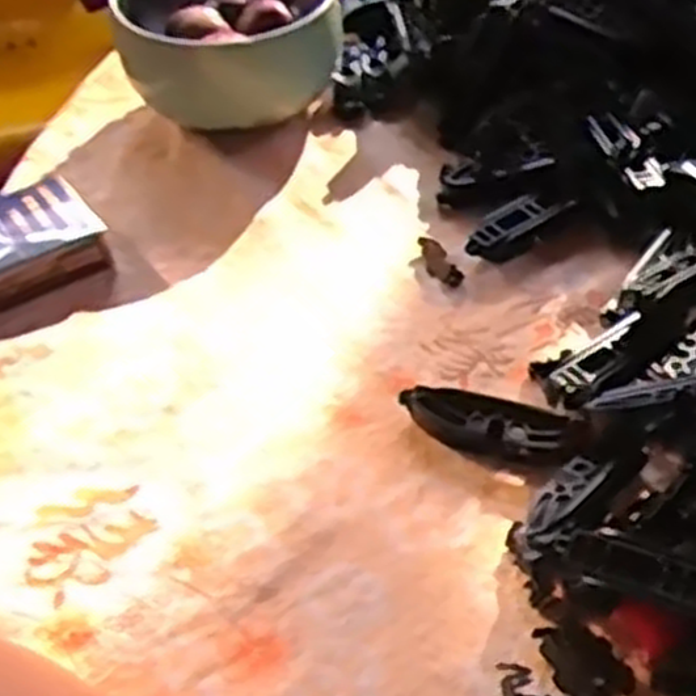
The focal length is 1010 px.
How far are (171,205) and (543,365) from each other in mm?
218

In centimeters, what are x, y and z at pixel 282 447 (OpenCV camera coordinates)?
(-2.6, 4.0, 41.1)

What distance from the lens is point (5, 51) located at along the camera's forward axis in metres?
1.636

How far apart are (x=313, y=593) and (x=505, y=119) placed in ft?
0.904

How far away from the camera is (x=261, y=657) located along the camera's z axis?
0.352 metres

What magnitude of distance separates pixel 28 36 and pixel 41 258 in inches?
48.50

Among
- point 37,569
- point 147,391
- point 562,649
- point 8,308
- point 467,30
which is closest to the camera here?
point 562,649

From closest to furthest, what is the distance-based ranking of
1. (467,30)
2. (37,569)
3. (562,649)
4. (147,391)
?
(562,649) → (37,569) → (147,391) → (467,30)

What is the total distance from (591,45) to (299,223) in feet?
0.604

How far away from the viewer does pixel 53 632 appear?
36.2 centimetres

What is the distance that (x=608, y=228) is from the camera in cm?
49.4

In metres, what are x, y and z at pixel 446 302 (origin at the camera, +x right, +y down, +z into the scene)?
(0.047, -0.022, 0.479)

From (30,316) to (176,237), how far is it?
3.20 inches

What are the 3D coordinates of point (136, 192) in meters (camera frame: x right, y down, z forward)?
(-0.109, -0.081, 0.541)

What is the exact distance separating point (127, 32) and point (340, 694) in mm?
349

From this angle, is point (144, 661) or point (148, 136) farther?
point (148, 136)

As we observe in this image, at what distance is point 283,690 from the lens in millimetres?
343

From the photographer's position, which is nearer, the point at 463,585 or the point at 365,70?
the point at 463,585

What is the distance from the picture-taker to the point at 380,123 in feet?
1.897

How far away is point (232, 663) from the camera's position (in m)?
0.352

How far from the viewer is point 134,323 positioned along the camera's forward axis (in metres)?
0.473

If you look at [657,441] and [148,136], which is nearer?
[657,441]

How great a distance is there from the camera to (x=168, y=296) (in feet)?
1.588
